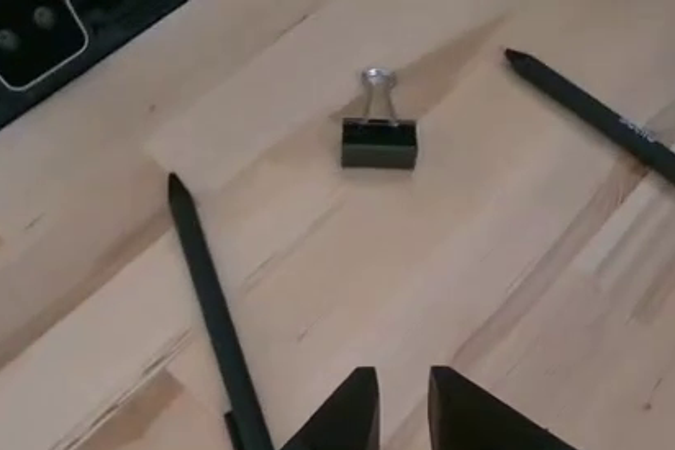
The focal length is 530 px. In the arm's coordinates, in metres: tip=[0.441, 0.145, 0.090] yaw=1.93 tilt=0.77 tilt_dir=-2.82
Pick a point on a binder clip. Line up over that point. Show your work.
Binder clip: at (379, 139)
Going straight down, the gripper lands at: (379, 446)
Gap right in the image ≈ 0.001 m
Gap up in the image ≈ 0.125 m
Image right, in the arm's axes = (cos(yaw), sin(yaw)) = (cos(1.93), sin(1.93)) = (-0.352, 0.936)
Image up, in the arm's axes = (-sin(yaw), cos(yaw)) = (-0.936, -0.352)
Move = gap right * image right + gap up * image up = 0.001 * (-0.352, 0.936) + 0.125 * (-0.936, -0.352) = (-0.117, -0.043) m
New position = tip + move = (0.441, 0.145) + (-0.117, -0.043) = (0.324, 0.102) m
Distance to move = sqrt((-0.117)^2 + (-0.043)^2) = 0.125 m
Lined up to begin with (within 0.02 m)? 0.125 >= 0.02, so no
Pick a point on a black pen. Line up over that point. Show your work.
Black pen: at (623, 131)
Going straight down, the gripper lands at: (379, 446)
Gap right in the image ≈ 0.112 m
Gap up in the image ≈ 0.135 m
Image right, in the arm's axes = (cos(yaw), sin(yaw)) = (cos(1.93), sin(1.93)) = (-0.352, 0.936)
Image up, in the arm's axes = (-sin(yaw), cos(yaw)) = (-0.936, -0.352)
Move = gap right * image right + gap up * image up = 0.112 * (-0.352, 0.936) + 0.135 * (-0.936, -0.352) = (-0.166, 0.057) m
New position = tip + move = (0.441, 0.145) + (-0.166, 0.057) = (0.275, 0.202) m
Distance to move = sqrt((-0.166)^2 + 0.057^2) = 0.176 m
Lined up to begin with (within 0.02 m)? 0.176 >= 0.02, so no
